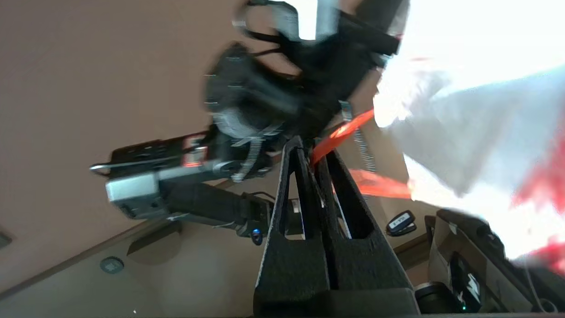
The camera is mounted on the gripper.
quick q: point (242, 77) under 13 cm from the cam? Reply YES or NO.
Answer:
NO
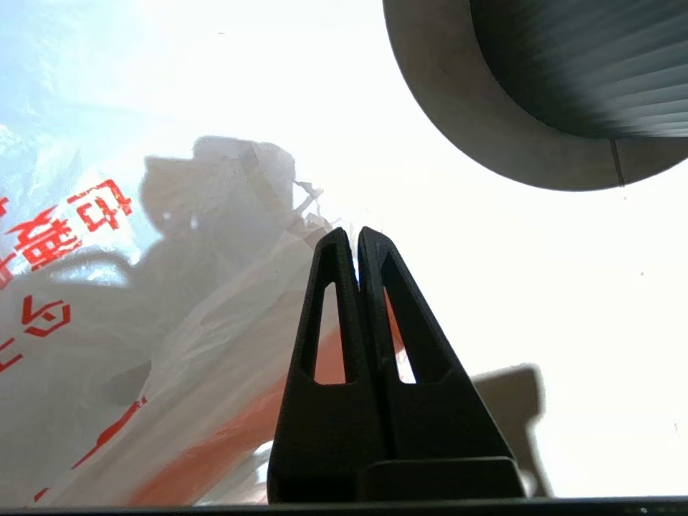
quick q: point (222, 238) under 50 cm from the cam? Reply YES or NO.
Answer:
YES
